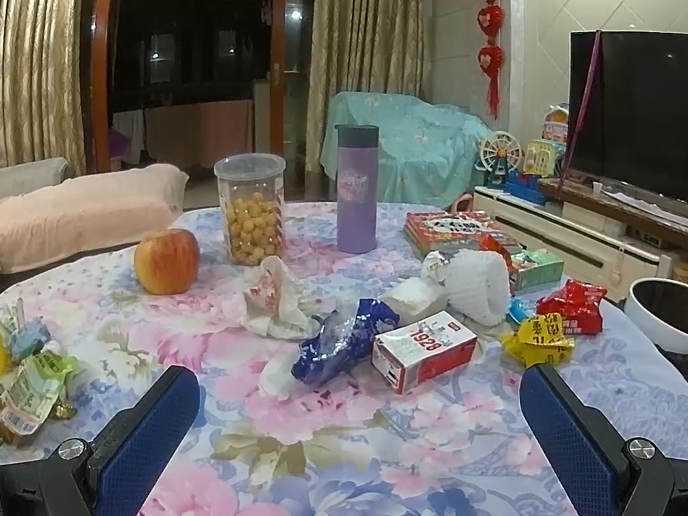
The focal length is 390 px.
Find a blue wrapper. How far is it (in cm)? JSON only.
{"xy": [342, 343], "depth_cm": 30.9}
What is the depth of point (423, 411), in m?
0.283
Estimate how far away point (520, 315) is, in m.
0.391
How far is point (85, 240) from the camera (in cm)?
131.9
